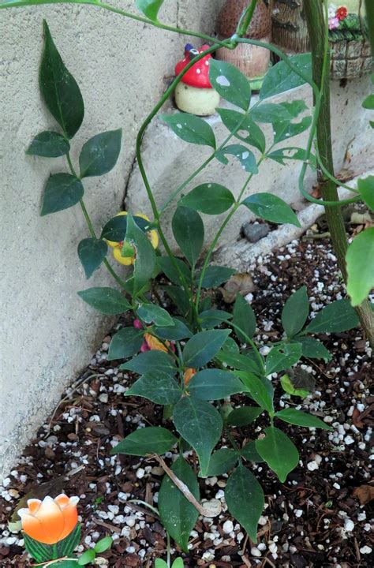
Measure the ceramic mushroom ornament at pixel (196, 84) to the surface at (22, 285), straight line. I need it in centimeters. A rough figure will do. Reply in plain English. approx 27 cm
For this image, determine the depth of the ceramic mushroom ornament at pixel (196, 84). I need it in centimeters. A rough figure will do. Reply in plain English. It's 90 cm away.
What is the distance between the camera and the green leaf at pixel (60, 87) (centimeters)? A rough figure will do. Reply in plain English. Somewhere near 76 cm.
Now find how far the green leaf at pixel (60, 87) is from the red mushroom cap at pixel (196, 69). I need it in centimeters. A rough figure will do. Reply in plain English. roughly 18 cm
